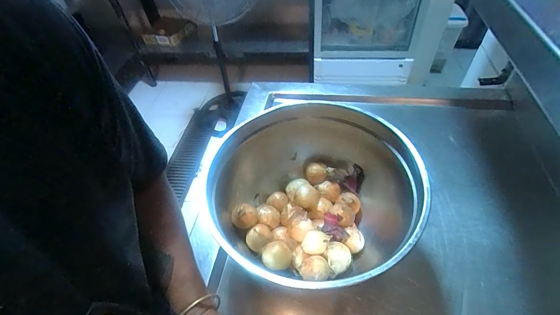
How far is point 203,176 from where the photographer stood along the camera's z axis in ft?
5.603

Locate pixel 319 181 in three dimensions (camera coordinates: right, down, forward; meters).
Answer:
(0.075, 0.045, 0.539)

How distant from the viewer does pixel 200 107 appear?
202.0 centimetres

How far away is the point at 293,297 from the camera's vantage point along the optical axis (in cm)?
45.5

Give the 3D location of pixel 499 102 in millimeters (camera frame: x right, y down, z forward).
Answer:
(537, -135, 688)

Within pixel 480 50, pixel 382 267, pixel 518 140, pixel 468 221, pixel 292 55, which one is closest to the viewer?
pixel 382 267

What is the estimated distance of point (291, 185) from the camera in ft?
1.728

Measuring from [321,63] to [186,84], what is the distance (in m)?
0.989

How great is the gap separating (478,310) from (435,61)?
243.5 cm

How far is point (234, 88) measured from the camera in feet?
6.396

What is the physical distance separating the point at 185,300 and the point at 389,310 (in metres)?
0.295

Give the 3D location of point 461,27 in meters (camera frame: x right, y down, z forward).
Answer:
(1.384, -0.992, 2.139)

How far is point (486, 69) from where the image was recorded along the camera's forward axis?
3.007 ft

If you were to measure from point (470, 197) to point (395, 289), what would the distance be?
0.801 ft

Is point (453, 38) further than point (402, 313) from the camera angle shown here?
Yes

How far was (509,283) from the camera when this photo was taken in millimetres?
435

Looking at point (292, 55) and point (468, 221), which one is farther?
point (292, 55)

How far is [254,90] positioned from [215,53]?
4.365 feet

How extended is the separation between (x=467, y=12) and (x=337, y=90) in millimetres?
1825

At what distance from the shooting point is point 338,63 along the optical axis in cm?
183.2

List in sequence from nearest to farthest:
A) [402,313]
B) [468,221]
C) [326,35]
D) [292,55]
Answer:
1. [402,313]
2. [468,221]
3. [326,35]
4. [292,55]

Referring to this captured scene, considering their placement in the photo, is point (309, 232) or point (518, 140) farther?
point (518, 140)

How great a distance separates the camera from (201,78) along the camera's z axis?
2022 millimetres
